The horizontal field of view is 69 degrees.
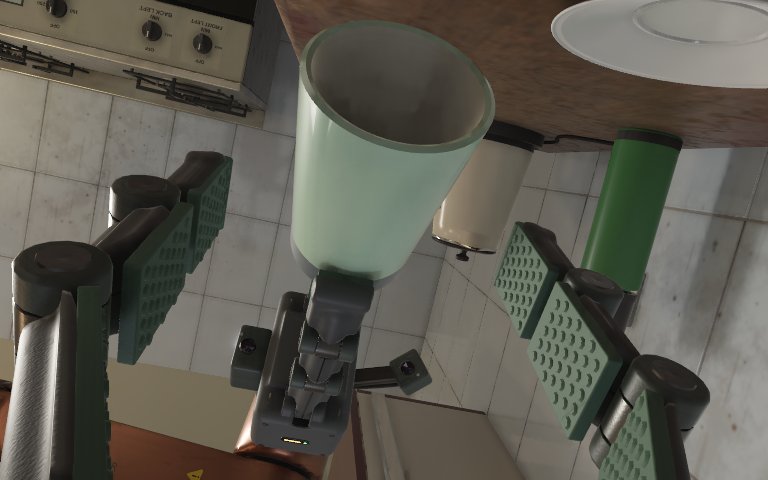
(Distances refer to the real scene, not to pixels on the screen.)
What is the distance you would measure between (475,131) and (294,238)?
10.1 centimetres

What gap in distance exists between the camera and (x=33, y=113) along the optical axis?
1842mm

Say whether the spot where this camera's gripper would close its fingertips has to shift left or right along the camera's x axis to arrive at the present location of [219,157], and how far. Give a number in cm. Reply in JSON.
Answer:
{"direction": "left", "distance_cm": 4.5}

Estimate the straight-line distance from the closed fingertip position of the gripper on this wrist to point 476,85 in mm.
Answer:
80

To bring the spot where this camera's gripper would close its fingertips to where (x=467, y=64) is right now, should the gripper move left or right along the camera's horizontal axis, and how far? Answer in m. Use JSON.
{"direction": "right", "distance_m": 0.035}

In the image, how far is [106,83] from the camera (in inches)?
69.18

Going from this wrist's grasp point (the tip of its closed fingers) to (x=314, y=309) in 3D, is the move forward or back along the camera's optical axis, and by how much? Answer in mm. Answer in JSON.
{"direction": "forward", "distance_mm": 74}

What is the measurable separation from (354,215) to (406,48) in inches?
2.77

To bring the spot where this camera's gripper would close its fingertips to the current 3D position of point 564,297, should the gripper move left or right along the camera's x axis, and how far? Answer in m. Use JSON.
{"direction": "right", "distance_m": 0.050}

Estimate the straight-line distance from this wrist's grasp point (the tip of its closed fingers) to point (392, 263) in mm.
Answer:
72

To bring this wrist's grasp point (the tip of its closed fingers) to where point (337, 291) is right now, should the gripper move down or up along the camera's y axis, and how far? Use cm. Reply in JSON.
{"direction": "down", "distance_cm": 2.0}

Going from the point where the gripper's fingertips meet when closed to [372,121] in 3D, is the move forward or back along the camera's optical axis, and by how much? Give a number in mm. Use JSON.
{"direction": "forward", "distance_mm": 77}

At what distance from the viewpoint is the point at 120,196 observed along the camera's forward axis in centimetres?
13.1

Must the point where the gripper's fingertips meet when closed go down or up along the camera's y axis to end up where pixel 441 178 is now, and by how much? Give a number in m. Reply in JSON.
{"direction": "up", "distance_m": 0.023}

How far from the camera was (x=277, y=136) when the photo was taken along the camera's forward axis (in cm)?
192.9

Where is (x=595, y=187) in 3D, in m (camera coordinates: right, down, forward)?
(0.388, -0.096, 1.035)

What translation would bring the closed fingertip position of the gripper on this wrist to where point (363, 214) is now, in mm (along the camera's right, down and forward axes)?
(-4, -11, 35)

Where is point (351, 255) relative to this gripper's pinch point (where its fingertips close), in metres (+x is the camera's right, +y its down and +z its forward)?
(-0.009, 0.005, 0.059)

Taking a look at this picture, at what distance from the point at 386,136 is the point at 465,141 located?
7.5cm

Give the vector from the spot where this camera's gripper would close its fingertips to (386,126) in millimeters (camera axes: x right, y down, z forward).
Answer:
(5, -52, 79)
